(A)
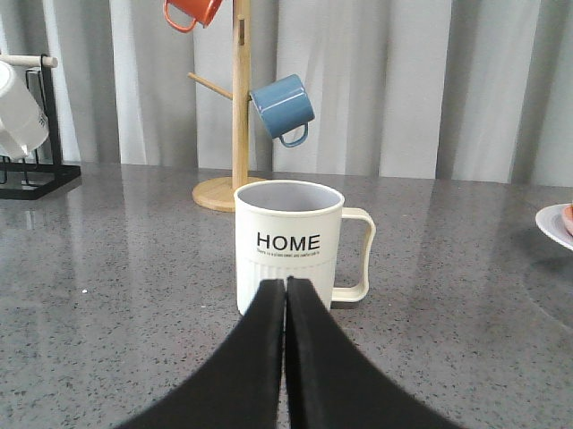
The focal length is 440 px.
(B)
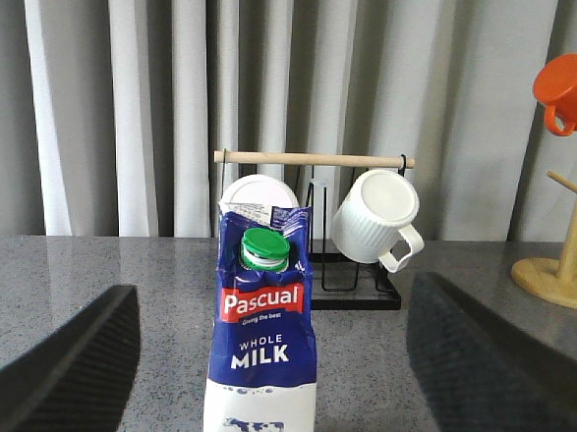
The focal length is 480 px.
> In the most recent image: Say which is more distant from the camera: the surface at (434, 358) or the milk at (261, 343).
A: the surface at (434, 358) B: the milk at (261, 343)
B
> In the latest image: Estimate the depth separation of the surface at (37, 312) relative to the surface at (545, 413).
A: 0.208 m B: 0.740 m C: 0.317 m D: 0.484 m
D
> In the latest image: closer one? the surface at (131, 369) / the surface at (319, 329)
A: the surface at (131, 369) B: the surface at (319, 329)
A
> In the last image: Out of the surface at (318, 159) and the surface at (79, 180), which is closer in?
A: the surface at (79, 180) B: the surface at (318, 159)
B
